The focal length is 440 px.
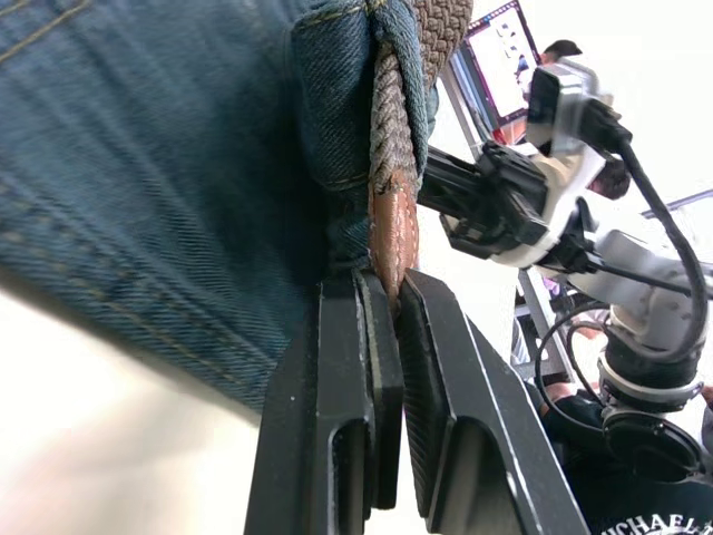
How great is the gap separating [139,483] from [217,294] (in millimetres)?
46

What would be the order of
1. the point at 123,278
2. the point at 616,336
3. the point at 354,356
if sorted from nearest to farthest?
the point at 354,356 < the point at 123,278 < the point at 616,336

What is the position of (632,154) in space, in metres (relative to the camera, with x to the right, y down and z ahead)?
(0.124, -0.049, 0.189)

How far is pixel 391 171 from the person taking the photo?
0.295 ft

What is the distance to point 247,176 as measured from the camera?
13.6 cm

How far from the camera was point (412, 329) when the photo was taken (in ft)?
0.238

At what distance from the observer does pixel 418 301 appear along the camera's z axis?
0.075m

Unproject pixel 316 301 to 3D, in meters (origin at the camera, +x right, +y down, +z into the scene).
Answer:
(-0.006, 0.006, 0.074)

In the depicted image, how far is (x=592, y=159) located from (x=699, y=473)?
10.87 inches

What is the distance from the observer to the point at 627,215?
260mm

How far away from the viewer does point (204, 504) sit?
0.104 m

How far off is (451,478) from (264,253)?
91 millimetres

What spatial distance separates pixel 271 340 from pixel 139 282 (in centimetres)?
4.4

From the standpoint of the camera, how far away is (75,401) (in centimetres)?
8.7

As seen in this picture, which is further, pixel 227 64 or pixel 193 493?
pixel 227 64

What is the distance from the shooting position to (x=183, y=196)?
0.363 ft

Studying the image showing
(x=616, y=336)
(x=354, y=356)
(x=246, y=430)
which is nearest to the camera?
(x=354, y=356)

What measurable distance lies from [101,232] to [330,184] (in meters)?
0.062

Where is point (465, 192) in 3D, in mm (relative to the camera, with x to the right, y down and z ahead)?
(59, -38, 229)

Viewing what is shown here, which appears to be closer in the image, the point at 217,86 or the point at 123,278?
the point at 123,278

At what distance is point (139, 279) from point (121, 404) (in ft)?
0.090

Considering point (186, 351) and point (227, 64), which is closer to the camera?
point (186, 351)

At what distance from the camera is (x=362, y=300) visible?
0.248 feet
